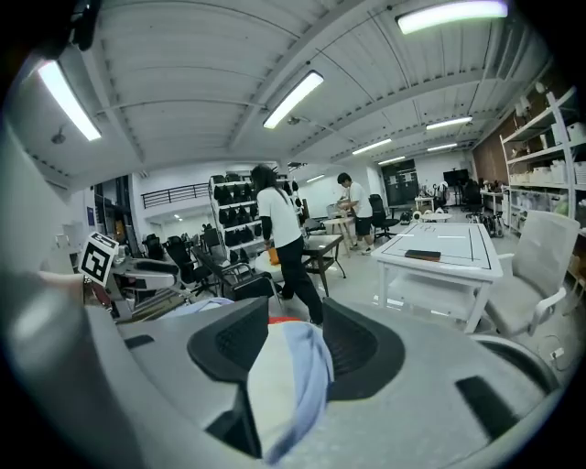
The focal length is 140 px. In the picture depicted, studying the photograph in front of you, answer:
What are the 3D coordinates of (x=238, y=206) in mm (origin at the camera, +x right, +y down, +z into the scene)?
(-1088, -454, 2542)

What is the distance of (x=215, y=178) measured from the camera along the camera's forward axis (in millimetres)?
2309

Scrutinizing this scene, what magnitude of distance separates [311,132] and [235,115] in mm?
1901

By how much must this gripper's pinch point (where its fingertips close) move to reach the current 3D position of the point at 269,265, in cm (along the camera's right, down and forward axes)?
(-44.8, 59.0, 233.5)

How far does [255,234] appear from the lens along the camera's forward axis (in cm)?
277.9

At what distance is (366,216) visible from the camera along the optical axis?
2409 millimetres

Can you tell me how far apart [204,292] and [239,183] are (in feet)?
7.159

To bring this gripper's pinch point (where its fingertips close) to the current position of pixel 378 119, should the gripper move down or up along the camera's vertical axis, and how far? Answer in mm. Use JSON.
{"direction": "up", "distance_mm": 2723}

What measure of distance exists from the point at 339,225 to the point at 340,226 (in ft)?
0.085

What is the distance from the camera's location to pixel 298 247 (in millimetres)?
1196

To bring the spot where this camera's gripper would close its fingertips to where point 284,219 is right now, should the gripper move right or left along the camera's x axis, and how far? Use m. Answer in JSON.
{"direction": "left", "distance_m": 0.079}

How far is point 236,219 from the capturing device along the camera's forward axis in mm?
2531

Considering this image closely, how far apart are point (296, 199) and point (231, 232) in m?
1.773

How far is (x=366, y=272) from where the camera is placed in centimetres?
189.1

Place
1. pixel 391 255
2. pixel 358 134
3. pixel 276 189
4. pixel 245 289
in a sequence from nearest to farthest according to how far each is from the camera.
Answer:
pixel 391 255 → pixel 245 289 → pixel 276 189 → pixel 358 134

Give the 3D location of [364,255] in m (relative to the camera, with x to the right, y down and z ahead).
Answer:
(1.365, 0.489, 2.482)

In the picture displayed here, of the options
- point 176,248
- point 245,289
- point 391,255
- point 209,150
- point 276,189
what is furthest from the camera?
point 209,150

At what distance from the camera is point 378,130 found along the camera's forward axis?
9.970 feet

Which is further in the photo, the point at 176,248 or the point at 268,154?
the point at 268,154

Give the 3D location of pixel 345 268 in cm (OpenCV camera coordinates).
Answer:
(84.7, 64.7, 216.2)

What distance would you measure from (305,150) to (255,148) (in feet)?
4.546

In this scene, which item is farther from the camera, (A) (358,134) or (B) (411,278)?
(A) (358,134)

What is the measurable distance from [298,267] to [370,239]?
77.50 inches

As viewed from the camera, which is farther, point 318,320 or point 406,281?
point 318,320

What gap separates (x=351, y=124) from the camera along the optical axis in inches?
96.40

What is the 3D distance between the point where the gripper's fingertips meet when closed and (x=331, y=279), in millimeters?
2048

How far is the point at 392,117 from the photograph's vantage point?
92.45 inches
